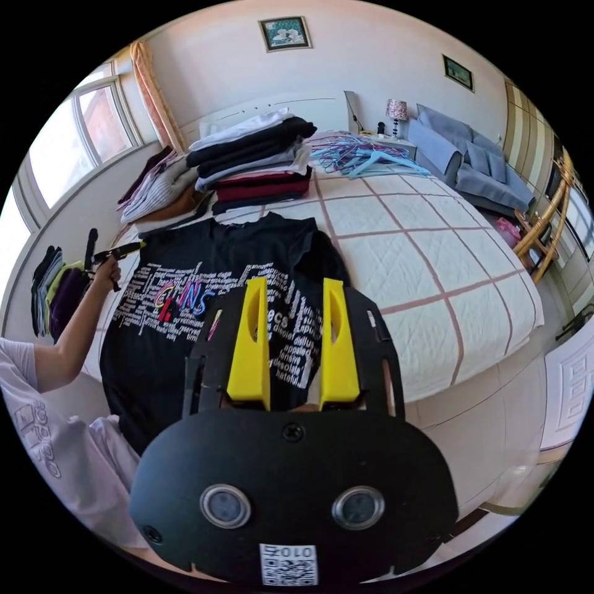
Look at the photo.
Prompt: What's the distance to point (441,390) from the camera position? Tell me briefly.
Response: 20.0 cm or so.

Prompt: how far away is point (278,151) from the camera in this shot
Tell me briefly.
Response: I'd say 30.3 cm.

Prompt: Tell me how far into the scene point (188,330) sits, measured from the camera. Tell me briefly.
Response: I'd estimate 27.9 cm.

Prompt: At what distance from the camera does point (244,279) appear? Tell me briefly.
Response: Maybe 31.7 cm.

